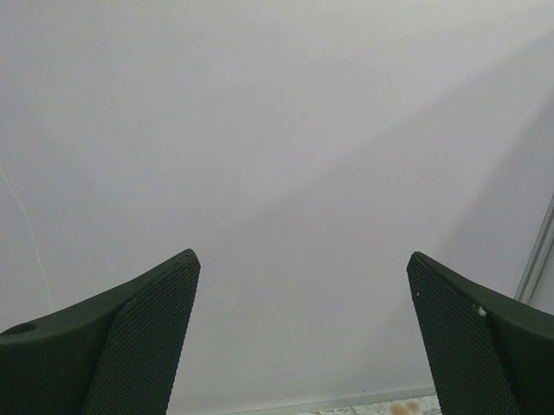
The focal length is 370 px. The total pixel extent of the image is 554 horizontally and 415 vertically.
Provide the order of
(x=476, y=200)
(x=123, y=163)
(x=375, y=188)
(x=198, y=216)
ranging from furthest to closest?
(x=476, y=200), (x=375, y=188), (x=198, y=216), (x=123, y=163)

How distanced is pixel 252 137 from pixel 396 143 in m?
0.253

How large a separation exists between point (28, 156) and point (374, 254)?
0.575m

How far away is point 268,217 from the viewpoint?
633 millimetres

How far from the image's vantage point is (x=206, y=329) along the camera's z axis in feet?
2.220

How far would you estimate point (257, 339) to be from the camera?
710mm

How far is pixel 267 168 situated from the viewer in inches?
23.80

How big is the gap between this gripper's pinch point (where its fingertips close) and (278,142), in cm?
46.3

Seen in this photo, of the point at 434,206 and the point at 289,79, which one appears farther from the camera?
the point at 434,206

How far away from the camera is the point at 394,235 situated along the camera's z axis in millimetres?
703

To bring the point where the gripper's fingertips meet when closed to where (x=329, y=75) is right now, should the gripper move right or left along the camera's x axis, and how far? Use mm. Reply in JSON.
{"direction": "right", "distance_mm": 71}

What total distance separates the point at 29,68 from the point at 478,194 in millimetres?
767

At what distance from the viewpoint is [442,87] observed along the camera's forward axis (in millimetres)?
623

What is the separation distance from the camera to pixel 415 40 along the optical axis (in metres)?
0.587

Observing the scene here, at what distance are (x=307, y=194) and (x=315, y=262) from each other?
0.133 meters

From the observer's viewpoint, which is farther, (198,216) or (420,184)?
(420,184)

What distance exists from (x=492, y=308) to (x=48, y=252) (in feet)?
2.046

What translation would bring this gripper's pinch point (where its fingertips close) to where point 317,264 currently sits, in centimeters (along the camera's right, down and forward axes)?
(6.4, 8.5, 53.6)

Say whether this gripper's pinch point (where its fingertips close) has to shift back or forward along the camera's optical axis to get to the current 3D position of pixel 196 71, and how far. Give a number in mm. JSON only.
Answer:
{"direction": "forward", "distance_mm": 390}

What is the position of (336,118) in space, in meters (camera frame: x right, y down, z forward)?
(0.098, -0.146, 0.602)

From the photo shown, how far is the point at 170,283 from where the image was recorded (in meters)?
0.120

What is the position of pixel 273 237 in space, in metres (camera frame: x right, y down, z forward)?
(-0.005, 0.052, 0.647)

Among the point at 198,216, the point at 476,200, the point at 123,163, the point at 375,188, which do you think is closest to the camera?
the point at 123,163

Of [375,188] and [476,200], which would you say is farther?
[476,200]

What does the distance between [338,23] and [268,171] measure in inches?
9.80

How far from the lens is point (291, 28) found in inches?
21.49

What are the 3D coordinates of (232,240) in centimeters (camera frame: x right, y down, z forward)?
(-7.3, 5.6, 63.2)
